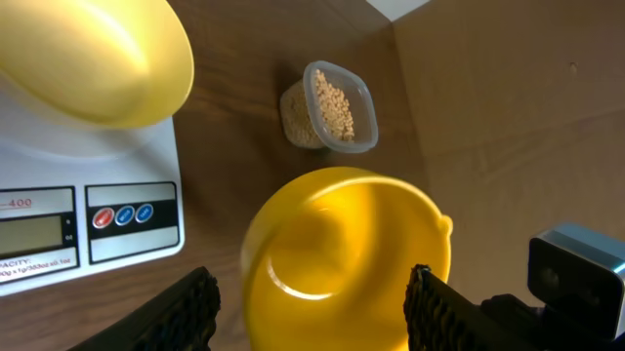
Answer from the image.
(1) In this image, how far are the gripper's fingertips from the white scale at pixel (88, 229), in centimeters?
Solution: around 19.9 cm
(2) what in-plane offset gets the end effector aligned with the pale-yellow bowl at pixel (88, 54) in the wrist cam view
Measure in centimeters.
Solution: left by 15.9 cm / up by 5.2 cm
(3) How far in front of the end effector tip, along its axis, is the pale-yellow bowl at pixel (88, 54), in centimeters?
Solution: around 16.4 cm
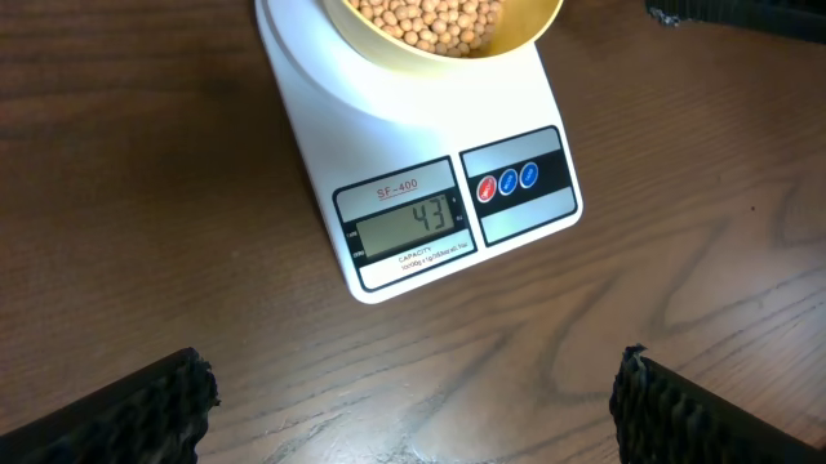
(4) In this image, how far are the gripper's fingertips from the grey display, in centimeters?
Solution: around 13.1 cm
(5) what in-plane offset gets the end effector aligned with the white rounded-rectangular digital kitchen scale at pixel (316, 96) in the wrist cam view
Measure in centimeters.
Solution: left by 4.9 cm / up by 4.1 cm
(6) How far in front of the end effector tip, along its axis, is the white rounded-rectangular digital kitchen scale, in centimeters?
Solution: around 14.7 cm
